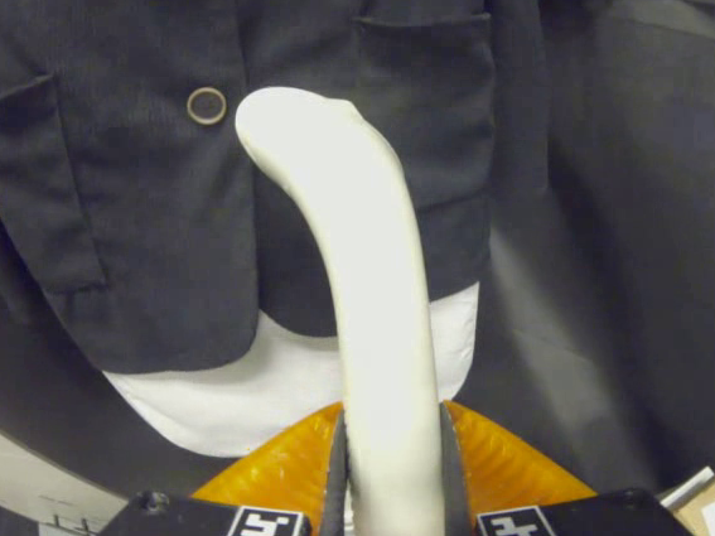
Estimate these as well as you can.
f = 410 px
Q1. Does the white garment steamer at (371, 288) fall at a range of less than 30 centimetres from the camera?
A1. Yes

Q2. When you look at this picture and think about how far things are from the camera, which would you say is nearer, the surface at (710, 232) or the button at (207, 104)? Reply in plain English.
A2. Out of the surface at (710, 232) and the button at (207, 104), closest to the camera is the button at (207, 104).

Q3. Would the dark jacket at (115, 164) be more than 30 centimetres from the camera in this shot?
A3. No

